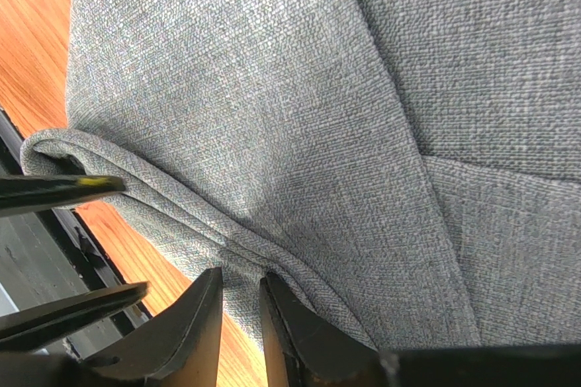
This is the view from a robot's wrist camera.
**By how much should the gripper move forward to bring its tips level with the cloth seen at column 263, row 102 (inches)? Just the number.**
1.0

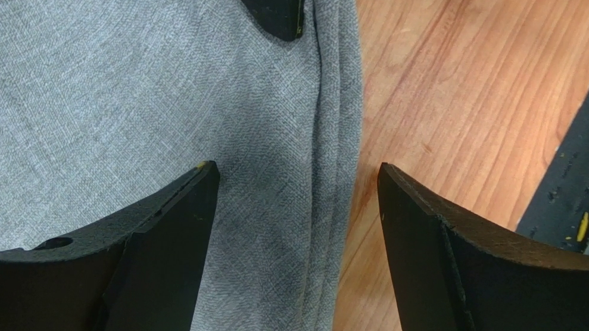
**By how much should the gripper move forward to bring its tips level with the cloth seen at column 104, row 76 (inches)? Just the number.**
1.8

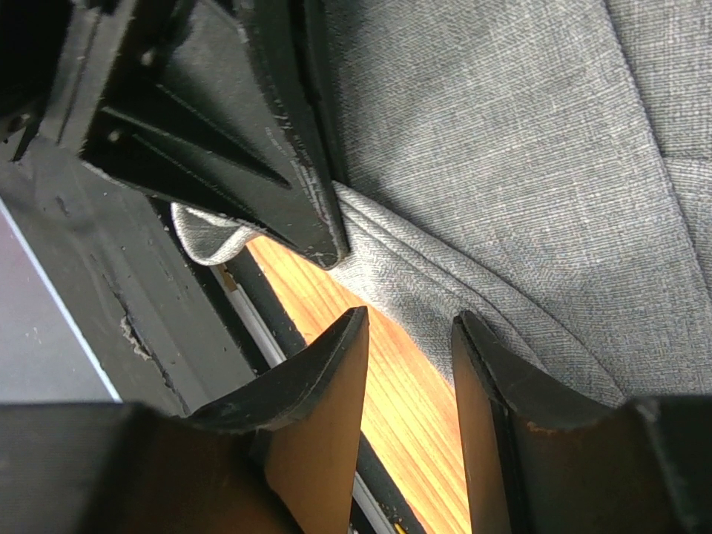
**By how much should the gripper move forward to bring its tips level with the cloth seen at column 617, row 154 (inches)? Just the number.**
0.7

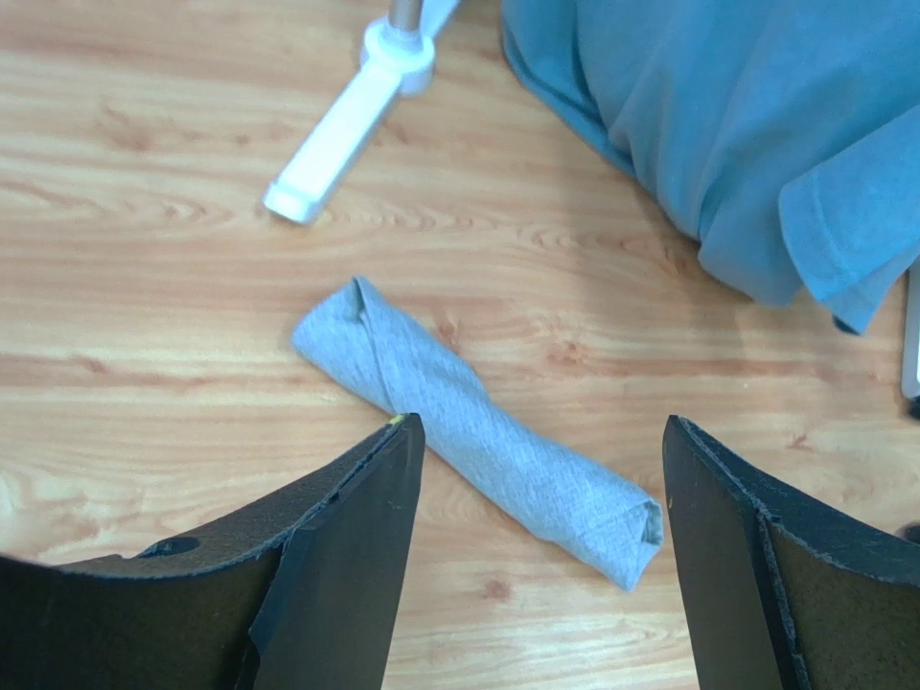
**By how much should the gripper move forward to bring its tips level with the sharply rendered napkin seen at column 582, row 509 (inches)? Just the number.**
3.2

